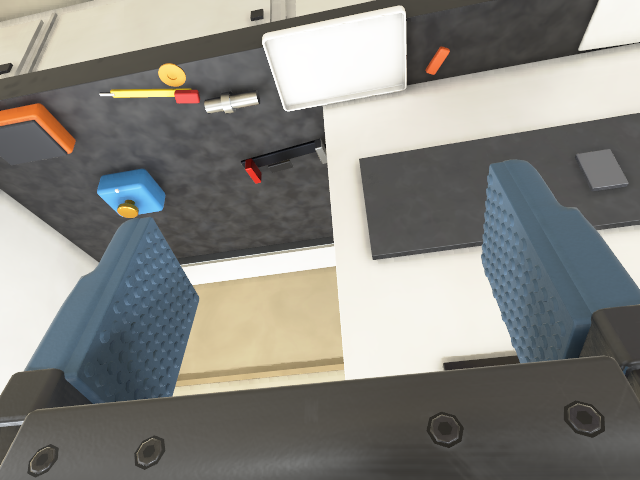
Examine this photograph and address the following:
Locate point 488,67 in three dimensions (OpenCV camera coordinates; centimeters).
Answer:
(35.7, -36.6, 90.8)

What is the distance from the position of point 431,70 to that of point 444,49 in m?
0.049

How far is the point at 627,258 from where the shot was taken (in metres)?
0.656

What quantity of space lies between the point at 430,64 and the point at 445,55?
0.110ft

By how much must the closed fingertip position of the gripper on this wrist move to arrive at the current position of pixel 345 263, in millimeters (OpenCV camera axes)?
(43, 41, 609)

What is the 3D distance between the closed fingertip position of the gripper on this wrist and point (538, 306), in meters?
0.063

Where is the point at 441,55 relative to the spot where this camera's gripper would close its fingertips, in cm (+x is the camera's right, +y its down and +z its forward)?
(24.4, -37.2, 73.2)

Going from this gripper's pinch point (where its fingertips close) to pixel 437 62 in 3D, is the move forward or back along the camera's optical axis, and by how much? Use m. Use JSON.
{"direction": "forward", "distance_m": 0.746}

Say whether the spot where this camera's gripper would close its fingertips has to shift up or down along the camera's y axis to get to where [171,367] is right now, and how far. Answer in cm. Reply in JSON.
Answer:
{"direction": "down", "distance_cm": 3.7}

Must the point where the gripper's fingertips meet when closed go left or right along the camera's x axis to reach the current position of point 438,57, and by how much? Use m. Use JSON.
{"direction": "right", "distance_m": 0.239}

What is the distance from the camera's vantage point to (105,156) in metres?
1.073

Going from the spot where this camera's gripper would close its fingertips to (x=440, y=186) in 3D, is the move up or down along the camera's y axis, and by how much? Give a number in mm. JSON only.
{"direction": "up", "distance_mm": 96}

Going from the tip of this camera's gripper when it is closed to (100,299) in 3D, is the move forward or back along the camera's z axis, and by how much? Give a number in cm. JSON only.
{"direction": "back", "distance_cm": 2.9}

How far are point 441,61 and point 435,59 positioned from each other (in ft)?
0.047

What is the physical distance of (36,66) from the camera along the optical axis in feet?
4.715

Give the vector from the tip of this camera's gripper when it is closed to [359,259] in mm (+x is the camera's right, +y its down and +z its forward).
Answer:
(67, 34, 608)

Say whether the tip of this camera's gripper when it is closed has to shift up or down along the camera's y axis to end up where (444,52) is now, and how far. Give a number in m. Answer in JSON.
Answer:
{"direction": "up", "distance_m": 0.376}

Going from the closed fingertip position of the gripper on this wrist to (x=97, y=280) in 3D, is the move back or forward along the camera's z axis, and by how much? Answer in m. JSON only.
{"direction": "back", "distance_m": 0.025}

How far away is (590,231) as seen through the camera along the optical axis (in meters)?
0.088

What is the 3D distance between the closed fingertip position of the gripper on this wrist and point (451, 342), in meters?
0.566
